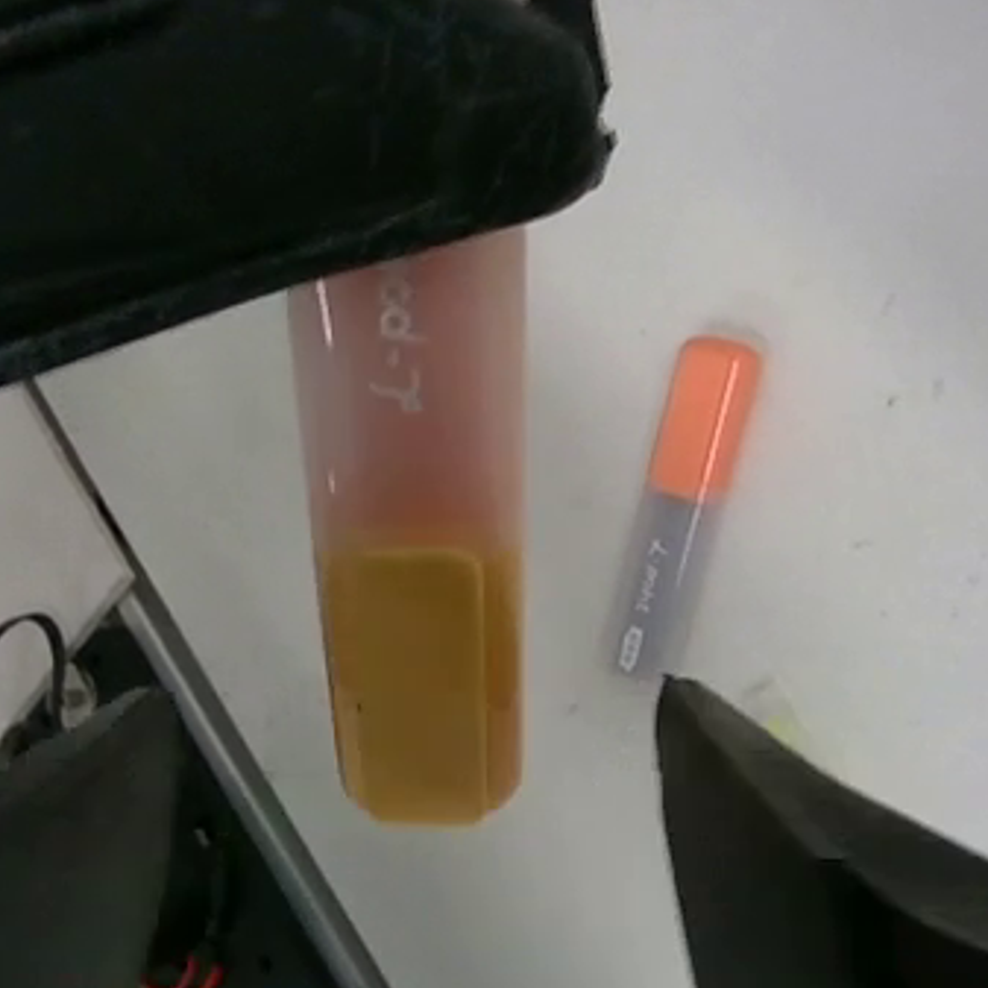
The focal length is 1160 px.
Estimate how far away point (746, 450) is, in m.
0.33
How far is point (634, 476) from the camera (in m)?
0.35
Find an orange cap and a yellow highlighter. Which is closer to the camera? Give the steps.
Orange cap: at (716, 373), depth ~ 31.9 cm
Yellow highlighter: at (408, 344), depth ~ 11.7 cm
Compare the depths: 11.7 < 31.9
Closer to the camera: yellow highlighter
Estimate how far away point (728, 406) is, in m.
0.32
